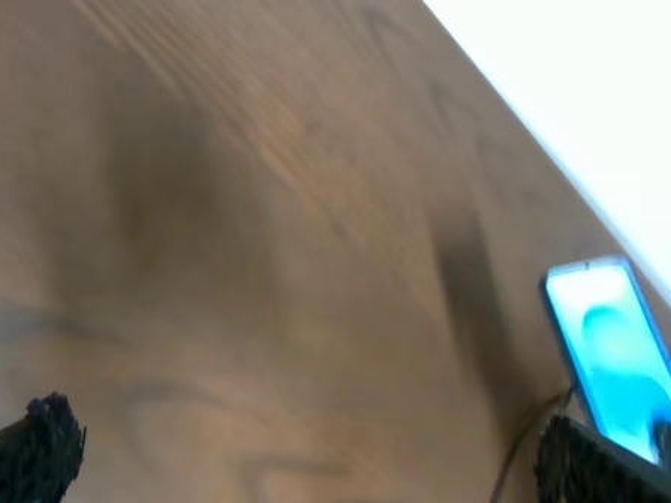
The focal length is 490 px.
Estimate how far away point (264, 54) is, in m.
0.44
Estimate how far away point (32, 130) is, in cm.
32.0
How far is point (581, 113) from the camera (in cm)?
63.7
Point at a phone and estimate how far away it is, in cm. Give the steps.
Position in the image: (632, 394)
Endpoints: (574, 263), (655, 445)
Size in the image = √((655 − 574)² + (445 − 263)²) = 199 px
Real size ≈ 12.7 cm
Distance from the camera = focal length × real size ÷ size in the image = 490 × 12.7 ÷ 199 = 31.3 cm
